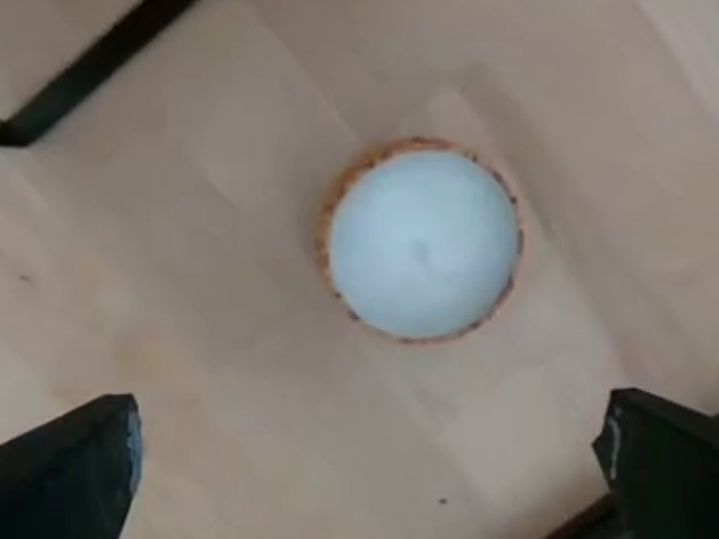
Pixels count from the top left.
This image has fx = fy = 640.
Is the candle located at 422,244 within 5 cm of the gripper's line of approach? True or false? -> true
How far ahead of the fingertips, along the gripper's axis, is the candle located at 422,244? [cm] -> about 8.5 cm
